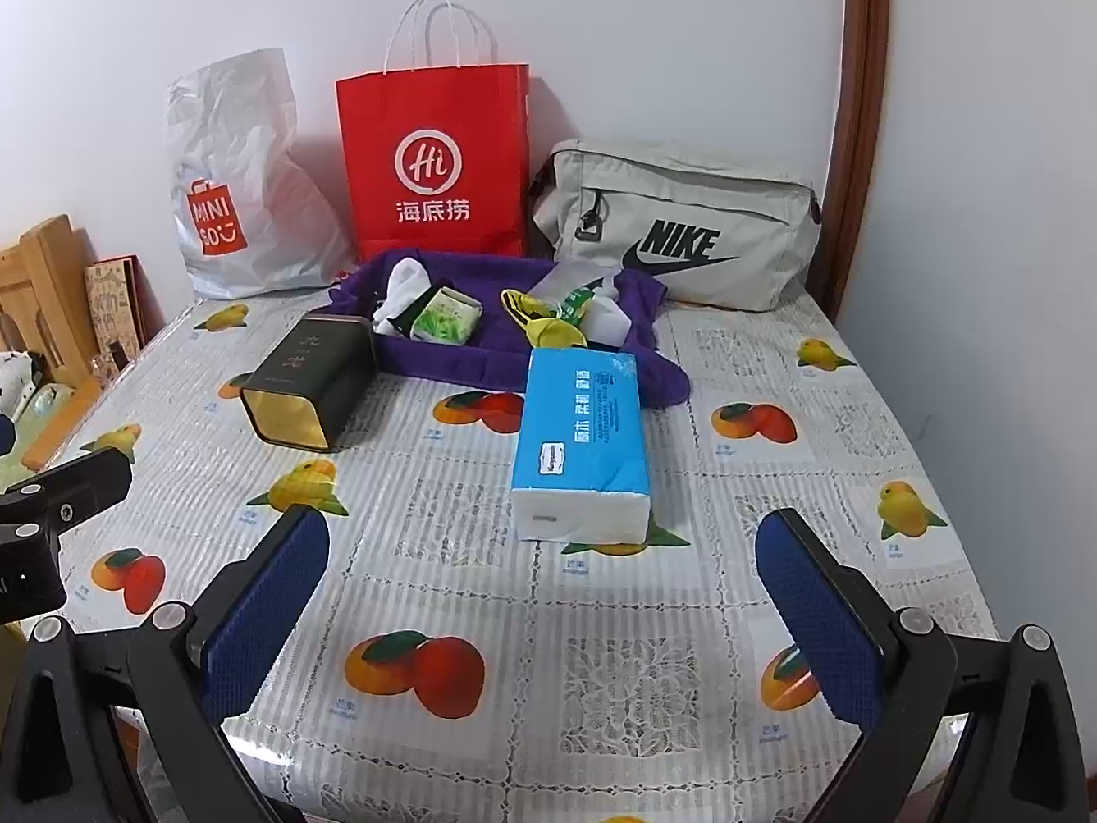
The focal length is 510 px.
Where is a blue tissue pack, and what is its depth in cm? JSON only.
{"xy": [584, 439], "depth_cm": 33.2}
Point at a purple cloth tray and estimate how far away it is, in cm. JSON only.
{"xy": [451, 365], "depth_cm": 46.5}
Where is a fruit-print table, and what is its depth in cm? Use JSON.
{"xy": [697, 546], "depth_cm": 32.5}
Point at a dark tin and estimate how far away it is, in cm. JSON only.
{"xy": [312, 386], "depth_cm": 36.9}
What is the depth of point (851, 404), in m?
0.454
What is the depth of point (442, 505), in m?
0.358
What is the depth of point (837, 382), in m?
0.482
